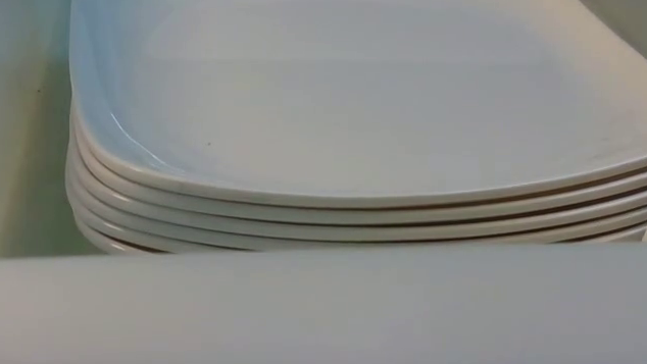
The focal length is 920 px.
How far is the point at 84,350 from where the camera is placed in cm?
11.9

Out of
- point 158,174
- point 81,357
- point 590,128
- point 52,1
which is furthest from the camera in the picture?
point 52,1

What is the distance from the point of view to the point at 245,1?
0.471 meters

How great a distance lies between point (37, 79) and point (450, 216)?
0.231 meters

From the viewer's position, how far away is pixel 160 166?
31.2 cm

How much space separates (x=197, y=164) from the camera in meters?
0.332

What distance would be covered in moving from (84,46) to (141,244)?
4.39 inches

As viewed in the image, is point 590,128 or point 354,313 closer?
point 354,313

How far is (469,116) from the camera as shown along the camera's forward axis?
0.381 m

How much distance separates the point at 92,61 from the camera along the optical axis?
0.367 meters

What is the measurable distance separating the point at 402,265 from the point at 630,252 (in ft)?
0.111

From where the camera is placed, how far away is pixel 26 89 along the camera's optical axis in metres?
0.416

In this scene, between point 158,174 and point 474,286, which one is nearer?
point 474,286

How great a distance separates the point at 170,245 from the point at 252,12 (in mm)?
193

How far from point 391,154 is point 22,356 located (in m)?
0.244

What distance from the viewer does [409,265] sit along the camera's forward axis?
13.2cm

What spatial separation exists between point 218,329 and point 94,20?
316 millimetres

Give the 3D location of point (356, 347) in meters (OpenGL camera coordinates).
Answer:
(0.004, -0.022, -0.120)

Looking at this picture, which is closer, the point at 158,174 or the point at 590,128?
the point at 158,174

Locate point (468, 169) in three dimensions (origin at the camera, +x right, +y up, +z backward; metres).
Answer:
(0.054, 0.005, -0.344)

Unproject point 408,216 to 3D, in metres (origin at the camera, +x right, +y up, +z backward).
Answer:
(0.028, -0.012, -0.305)

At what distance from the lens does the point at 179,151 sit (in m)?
0.339

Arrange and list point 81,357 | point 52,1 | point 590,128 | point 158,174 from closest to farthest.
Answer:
point 81,357 → point 158,174 → point 590,128 → point 52,1
